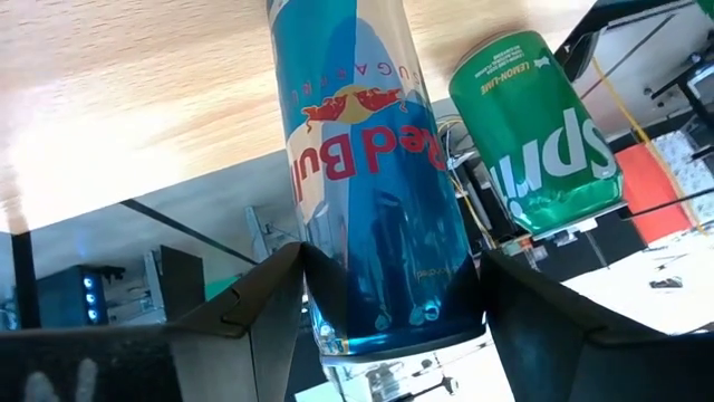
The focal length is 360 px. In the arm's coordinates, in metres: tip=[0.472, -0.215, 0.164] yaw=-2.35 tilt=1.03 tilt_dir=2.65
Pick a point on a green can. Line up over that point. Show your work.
Green can: at (536, 124)
Spot straight below the gripper: (278, 16)
Gap right in the image ≈ 0.112 m
Gap up in the image ≈ -0.075 m
Image right, in the arm's axes = (cos(yaw), sin(yaw)) = (cos(-2.35), sin(-2.35)) = (-0.703, -0.711)
Image up, in the arm's axes = (-sin(yaw), cos(yaw)) = (0.711, -0.703)
Move = gap right × image right + gap up × image up = 0.112 × (-0.703, -0.711) + (-0.075) × (0.711, -0.703) = (-0.132, -0.027) m
New position = tip + move = (0.472, -0.215) + (-0.132, -0.027) = (0.340, -0.242) m
Distance to move = √((-0.132)² + (-0.027)²) = 0.135 m
Already lined up (within 0.02 m)? 0.135 ≥ 0.02, so no
